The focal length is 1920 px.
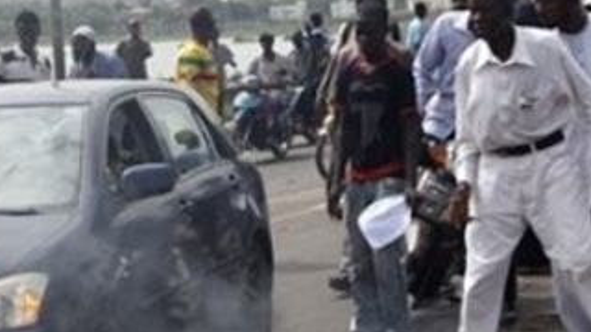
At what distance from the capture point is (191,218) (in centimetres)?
839

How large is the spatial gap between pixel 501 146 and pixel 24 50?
20.3 ft

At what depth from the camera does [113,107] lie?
8.31 metres

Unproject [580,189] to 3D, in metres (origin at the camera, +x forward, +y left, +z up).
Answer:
(8.06, -1.18, -0.10)

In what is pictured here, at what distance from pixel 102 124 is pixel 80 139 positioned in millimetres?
188

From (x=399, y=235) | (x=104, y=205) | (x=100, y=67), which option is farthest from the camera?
(x=100, y=67)

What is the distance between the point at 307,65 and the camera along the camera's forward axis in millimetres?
27331

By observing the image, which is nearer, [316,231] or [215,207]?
[215,207]

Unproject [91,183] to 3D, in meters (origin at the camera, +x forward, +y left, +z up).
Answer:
(7.64, 0.81, -0.07)

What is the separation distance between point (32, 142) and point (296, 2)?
19.7 metres

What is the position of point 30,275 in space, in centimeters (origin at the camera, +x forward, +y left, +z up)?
(684, 95, -39)

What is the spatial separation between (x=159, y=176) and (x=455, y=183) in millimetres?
2125

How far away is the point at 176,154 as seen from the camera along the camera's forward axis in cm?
880

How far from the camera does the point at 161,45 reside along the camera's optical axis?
76.8 feet

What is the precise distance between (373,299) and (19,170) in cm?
251

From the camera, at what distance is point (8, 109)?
8.18m

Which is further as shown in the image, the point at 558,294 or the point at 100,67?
the point at 100,67

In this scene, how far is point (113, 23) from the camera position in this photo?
2081cm

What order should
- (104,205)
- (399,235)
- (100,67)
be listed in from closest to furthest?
(104,205)
(399,235)
(100,67)

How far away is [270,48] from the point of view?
27826 mm

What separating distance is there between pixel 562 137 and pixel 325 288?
410cm

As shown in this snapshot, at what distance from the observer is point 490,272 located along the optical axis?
26.5 feet

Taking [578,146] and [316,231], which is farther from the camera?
[316,231]
